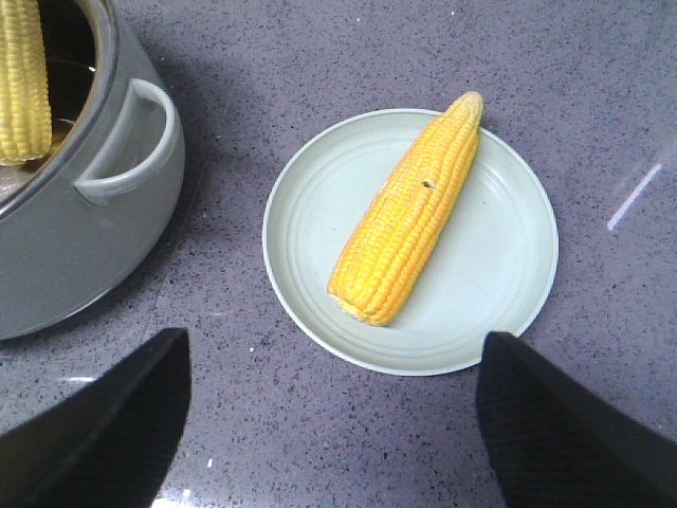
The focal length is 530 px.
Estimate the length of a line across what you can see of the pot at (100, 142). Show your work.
Real span ≈ 18.0 cm
Edge pixels: (66, 316), (125, 23)
Apparent span = √((125 - 66)² + (316 - 23)²) = 299 px
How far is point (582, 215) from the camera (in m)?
0.385
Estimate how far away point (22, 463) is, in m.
0.067
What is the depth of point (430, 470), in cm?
31.8
